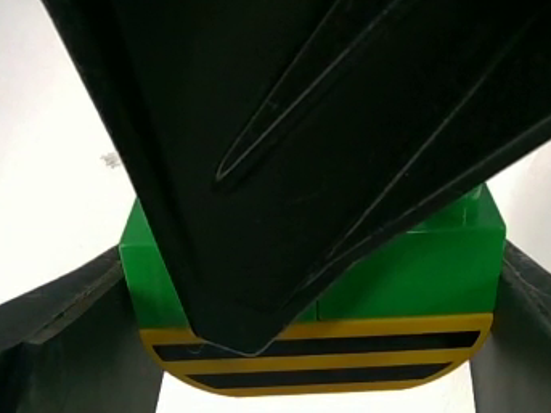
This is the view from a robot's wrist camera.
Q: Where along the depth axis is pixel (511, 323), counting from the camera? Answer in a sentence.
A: The image puts pixel (511, 323) at a depth of 9.6cm.
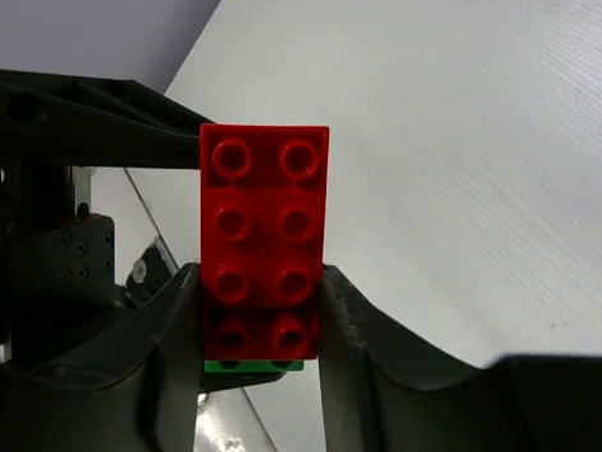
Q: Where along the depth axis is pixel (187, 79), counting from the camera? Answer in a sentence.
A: The image puts pixel (187, 79) at a depth of 62.6cm.
